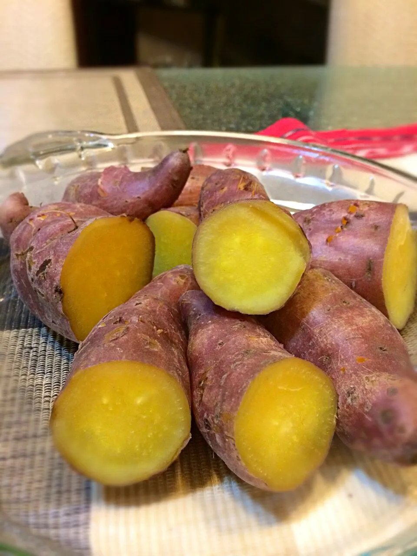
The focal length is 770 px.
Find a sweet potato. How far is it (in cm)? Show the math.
Pixel: (128, 389)
Opposite edges: (98, 481), (177, 267)
Apparent size = sqrt((177 - 98)**2 + (481 - 267)**2) = 228 px
Physical size ~ 8.5 cm
Depth = focal length * physical size / apparent size = 770 * 8.5 / 228 = 28.7 cm
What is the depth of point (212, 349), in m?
0.32
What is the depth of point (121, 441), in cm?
28.1
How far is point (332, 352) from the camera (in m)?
0.33
